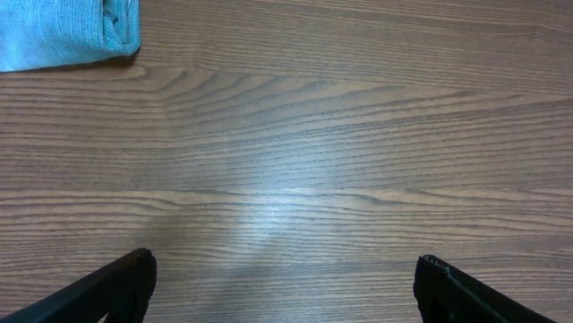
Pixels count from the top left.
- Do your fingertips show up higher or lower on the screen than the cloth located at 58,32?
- Lower
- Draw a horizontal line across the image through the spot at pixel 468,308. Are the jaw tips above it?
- Yes
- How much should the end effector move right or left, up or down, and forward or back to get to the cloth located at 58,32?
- Left 18.4 cm, up 6.4 cm, forward 18.3 cm
